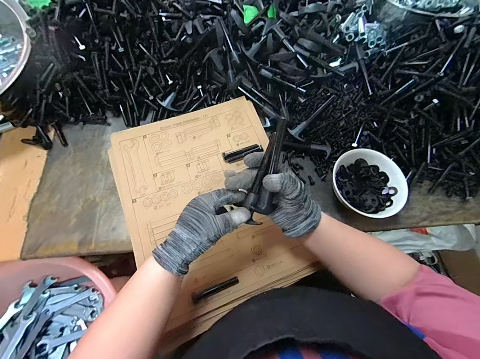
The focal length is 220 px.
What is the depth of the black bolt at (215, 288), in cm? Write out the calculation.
Edges: (192, 300), (238, 278)
Actual span ≈ 8.1 cm
Span in the image = sqrt((238 - 192)^2 + (300 - 278)^2) = 51 px
Distance from the camera = focal length * actual span / span in the image = 220 * 8.1 / 51 = 34.9 cm
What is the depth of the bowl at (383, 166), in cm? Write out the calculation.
Edges: (332, 185), (408, 185)
Actual span ≈ 14.8 cm
Span in the image = 408 - 332 = 76 px
Distance from the camera = focal length * actual span / span in the image = 220 * 14.8 / 76 = 42.8 cm
